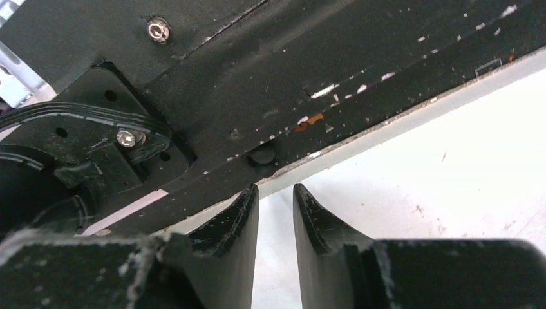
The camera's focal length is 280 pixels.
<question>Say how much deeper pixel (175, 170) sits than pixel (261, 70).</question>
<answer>2.5 centimeters</answer>
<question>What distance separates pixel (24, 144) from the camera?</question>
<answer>15.6 centimeters</answer>
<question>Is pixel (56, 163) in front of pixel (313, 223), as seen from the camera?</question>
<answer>no</answer>
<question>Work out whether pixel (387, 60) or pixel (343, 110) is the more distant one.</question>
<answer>pixel (343, 110)</answer>
